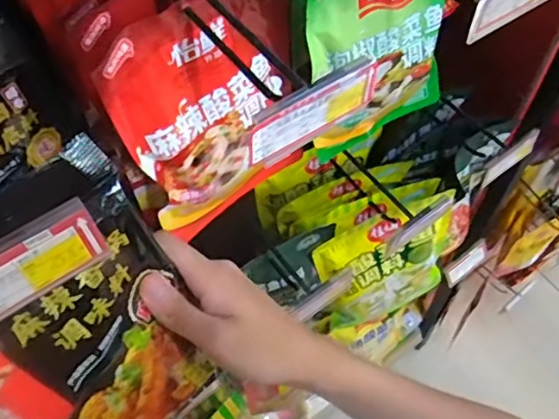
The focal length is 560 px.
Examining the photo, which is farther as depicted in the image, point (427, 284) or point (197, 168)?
point (427, 284)

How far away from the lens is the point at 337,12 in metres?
0.498

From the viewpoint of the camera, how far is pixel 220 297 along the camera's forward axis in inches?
14.98

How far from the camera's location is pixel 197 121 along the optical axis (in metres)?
0.498

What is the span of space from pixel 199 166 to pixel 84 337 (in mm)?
218

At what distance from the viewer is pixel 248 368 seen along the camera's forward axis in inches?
14.69

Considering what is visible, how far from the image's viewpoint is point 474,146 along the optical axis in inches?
31.57

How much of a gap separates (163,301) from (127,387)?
0.058 meters

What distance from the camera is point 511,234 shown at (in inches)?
42.24

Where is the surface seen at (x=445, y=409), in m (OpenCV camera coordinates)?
(0.125, 0.149, 0.421)

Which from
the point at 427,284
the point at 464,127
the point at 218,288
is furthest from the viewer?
the point at 427,284

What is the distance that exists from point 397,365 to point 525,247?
2.217ft

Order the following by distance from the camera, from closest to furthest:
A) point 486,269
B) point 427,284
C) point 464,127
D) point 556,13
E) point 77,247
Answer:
1. point 77,247
2. point 556,13
3. point 464,127
4. point 427,284
5. point 486,269

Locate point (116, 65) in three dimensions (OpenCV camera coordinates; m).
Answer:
(-0.120, -0.108, 0.420)

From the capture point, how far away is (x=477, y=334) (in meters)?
1.500

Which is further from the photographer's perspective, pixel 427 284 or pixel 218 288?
pixel 427 284

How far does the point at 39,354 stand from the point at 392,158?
2.068 feet

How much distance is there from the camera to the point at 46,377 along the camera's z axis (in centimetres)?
33.9

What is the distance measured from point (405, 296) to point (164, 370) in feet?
1.795

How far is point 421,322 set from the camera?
146.1 cm

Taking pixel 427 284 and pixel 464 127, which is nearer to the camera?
pixel 464 127

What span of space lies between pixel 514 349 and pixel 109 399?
4.613 ft

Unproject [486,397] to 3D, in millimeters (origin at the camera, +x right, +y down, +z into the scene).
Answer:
(601, 542, 1610)
